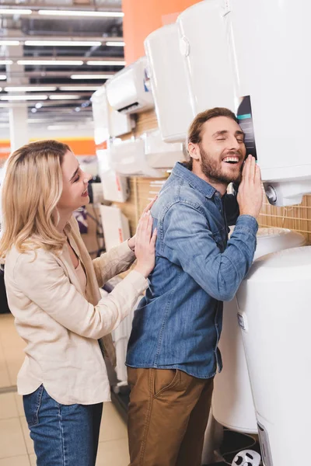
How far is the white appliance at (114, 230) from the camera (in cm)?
486.7
